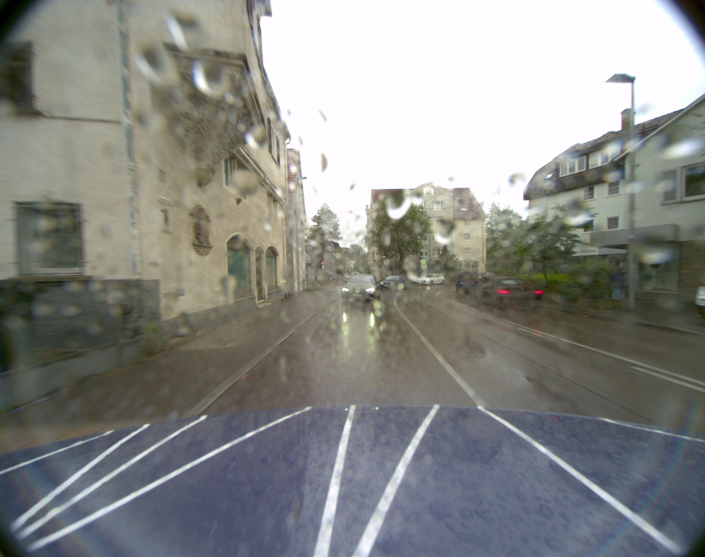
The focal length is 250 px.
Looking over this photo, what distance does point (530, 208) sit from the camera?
2482cm

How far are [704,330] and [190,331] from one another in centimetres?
1413

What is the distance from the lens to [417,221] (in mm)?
34595

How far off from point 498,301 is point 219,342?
9880 millimetres

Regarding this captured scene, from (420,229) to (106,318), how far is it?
117 ft

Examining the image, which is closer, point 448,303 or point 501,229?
point 448,303

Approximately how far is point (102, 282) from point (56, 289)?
0.61 metres

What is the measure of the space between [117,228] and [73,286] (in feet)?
3.94

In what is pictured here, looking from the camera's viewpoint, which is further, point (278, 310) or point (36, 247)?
point (278, 310)

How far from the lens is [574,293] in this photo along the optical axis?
9910 mm

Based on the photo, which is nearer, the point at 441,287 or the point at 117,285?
the point at 117,285

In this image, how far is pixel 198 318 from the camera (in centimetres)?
595

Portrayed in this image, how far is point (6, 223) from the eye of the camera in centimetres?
412

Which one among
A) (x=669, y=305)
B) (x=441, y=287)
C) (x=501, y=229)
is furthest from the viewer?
(x=501, y=229)

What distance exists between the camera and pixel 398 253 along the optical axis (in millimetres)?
42044

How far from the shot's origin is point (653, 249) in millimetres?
13764

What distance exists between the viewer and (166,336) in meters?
4.86

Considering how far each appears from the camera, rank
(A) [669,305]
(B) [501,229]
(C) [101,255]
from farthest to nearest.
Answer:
(B) [501,229], (A) [669,305], (C) [101,255]

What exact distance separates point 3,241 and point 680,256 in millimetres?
20497

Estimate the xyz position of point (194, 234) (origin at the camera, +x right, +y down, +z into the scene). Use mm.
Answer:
(-3736, -1098, 5810)

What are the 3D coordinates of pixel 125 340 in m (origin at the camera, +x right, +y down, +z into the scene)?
(-3.99, 1.04, 4.32)

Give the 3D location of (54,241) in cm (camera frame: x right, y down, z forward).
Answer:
(-557, -73, 461)

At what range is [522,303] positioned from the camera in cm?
907
